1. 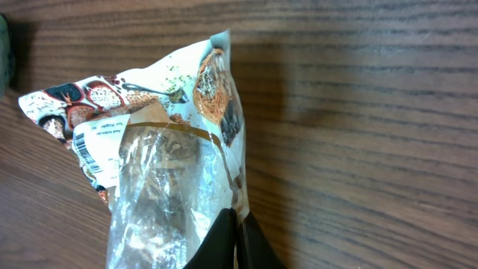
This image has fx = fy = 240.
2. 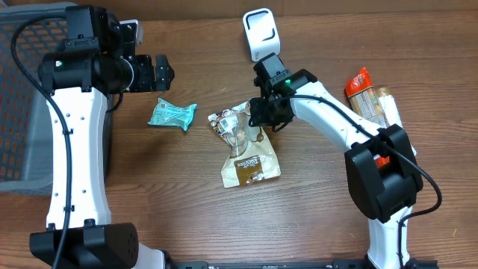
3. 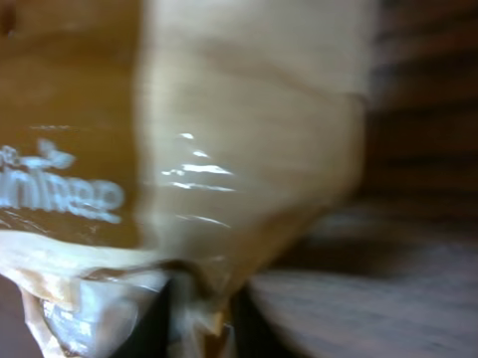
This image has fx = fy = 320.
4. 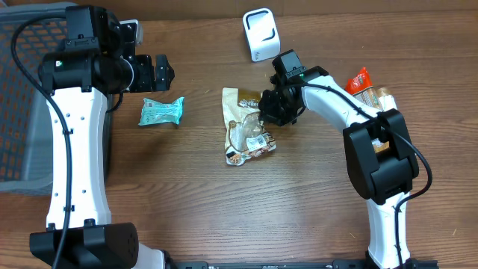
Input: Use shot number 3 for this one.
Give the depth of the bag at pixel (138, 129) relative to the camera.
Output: The camera is 3.7 in from the bag at pixel (138, 129).
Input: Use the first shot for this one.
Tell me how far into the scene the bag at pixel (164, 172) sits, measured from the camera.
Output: Close to 4.9 in.
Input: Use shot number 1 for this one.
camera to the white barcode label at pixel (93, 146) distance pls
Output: Around 5.0 in.
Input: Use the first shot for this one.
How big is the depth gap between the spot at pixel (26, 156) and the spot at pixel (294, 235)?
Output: About 2.5 in.
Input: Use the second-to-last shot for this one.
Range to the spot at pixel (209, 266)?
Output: 4.0 in.
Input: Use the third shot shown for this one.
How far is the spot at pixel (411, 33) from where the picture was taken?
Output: Looks like 2.6 in.
